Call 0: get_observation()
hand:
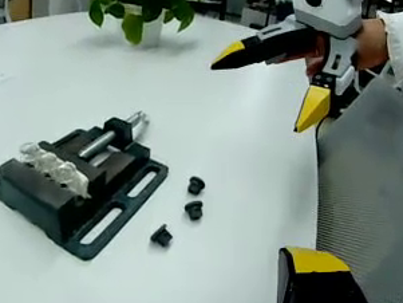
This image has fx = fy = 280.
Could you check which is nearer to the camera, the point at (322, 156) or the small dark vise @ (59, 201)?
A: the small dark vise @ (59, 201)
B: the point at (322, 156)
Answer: A
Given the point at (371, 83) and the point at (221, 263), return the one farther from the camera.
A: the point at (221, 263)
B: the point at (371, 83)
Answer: B
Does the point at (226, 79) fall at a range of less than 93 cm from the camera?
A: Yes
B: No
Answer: A
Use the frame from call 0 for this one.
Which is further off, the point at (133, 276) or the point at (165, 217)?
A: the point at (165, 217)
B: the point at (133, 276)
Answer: A
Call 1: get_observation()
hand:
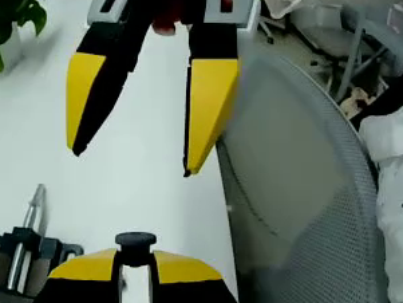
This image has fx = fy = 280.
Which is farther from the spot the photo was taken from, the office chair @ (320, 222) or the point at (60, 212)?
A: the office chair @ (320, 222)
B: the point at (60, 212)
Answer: B
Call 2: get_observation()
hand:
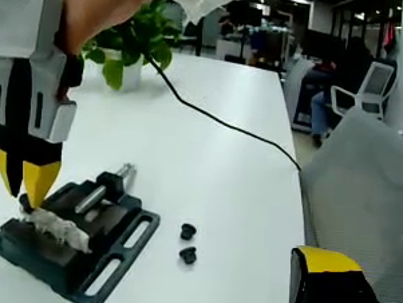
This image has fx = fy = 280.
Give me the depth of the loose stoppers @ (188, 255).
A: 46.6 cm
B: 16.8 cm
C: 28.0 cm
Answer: C
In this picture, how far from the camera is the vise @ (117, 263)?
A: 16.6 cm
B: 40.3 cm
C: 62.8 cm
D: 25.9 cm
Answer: D
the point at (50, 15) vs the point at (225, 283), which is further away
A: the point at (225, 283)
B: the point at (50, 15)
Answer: A
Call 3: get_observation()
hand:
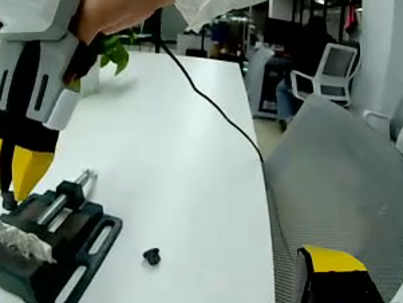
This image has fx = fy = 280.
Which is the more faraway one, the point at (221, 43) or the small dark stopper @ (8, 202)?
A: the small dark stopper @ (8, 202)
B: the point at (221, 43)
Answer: B
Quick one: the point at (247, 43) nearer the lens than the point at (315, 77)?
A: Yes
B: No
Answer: B
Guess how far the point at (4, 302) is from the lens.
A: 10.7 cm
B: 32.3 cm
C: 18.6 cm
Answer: C
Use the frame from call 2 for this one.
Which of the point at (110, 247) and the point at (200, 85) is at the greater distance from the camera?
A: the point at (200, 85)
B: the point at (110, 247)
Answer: A
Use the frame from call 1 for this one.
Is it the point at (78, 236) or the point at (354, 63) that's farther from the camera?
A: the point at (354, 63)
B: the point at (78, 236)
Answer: A
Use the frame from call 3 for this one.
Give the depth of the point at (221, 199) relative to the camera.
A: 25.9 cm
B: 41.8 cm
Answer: B
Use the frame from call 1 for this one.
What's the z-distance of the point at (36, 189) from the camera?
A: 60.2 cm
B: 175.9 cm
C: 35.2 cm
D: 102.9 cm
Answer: C
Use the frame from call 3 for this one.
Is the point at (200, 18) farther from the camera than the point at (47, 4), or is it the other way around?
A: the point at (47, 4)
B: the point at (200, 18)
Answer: B
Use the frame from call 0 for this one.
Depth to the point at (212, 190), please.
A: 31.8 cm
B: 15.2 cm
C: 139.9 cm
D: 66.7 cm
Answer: A
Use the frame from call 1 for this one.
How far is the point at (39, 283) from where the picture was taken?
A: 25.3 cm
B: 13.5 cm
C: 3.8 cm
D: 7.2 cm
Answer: A
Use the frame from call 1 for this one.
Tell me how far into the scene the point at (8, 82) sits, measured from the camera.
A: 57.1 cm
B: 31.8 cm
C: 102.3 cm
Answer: A
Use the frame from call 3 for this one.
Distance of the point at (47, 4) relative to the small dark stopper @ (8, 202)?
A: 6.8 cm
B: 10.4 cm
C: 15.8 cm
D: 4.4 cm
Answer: C
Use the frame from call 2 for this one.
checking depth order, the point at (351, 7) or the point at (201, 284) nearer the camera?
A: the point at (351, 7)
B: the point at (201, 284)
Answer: B
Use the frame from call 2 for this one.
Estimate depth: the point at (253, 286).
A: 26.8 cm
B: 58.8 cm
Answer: A
